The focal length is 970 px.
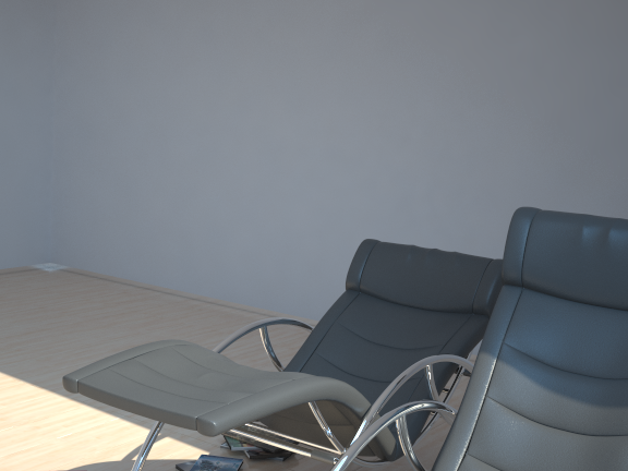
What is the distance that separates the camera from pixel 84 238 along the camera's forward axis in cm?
806

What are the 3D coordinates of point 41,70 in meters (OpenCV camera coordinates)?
(-2.25, -1.37, 7.98)

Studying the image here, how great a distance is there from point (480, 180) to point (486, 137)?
27 cm

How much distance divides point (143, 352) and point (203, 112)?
4229 millimetres

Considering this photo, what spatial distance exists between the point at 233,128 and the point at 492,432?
437 cm

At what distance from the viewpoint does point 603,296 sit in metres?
3.25

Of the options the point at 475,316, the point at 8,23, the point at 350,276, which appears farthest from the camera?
the point at 8,23

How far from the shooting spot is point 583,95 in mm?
5653

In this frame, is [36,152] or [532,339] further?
[36,152]

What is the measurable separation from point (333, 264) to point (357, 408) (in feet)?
11.5

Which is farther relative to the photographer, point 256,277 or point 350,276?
point 256,277

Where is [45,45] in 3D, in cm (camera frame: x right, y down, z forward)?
(-222, -157, 798)

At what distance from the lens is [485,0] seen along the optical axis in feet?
19.5

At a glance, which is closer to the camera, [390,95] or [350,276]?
[350,276]

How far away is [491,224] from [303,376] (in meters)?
3.19

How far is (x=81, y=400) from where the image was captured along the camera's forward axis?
488 centimetres

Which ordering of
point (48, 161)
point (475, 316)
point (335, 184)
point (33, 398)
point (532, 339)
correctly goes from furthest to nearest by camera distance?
1. point (48, 161)
2. point (335, 184)
3. point (33, 398)
4. point (475, 316)
5. point (532, 339)

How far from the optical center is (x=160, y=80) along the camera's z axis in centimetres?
745

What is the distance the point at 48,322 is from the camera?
21.1 feet

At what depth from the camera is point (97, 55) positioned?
7807 mm

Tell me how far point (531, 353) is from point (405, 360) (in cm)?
82

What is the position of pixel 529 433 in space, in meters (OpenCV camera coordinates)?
(0.69, 0.63, 3.10)

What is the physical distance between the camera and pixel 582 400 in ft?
10.1
